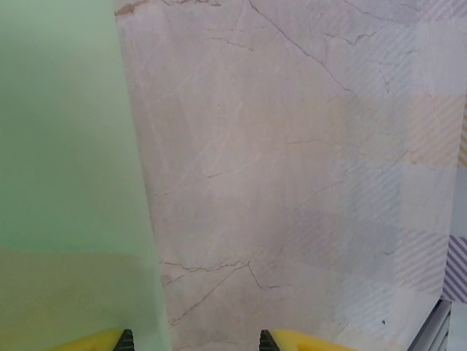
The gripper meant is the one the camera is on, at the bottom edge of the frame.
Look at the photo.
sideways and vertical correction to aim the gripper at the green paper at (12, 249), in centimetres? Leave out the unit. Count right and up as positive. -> (-3.6, 2.9)
